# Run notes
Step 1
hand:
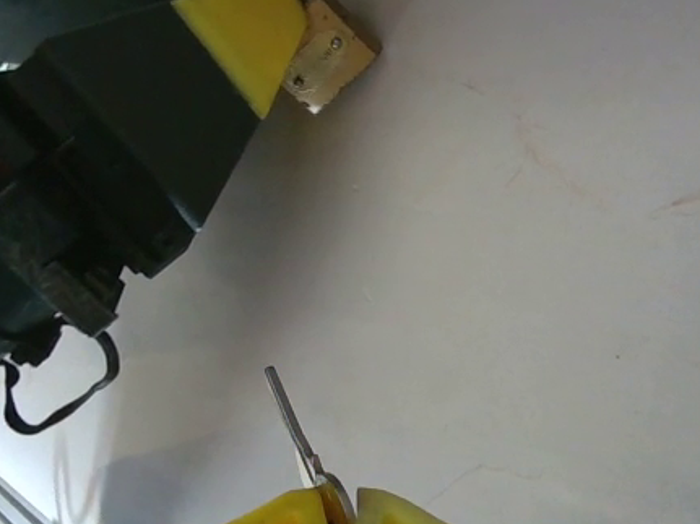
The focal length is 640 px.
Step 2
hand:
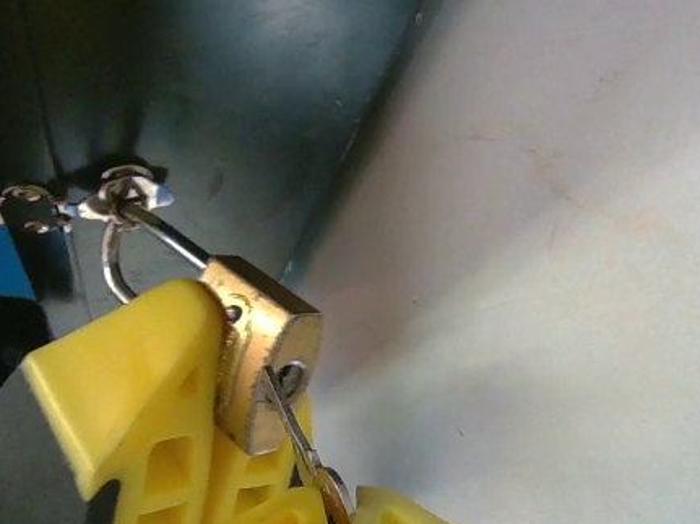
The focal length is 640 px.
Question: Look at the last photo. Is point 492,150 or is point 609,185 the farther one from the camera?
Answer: Point 492,150.

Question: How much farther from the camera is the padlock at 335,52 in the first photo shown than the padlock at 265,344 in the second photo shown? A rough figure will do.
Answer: 3 inches.

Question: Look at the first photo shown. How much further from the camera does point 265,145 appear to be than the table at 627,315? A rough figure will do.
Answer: 4 inches.

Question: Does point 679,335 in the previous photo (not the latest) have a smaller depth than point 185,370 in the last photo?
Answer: No.

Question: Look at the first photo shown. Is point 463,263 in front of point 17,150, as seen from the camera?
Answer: No.

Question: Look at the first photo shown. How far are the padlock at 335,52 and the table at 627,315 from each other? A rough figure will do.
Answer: 4 inches.

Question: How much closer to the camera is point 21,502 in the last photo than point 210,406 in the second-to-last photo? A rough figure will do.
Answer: 7 inches.

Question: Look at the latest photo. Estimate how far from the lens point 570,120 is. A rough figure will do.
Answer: 4 inches.

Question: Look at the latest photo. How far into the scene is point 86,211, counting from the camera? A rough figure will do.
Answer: 6 inches.

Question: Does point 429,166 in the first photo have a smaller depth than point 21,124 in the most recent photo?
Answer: No.

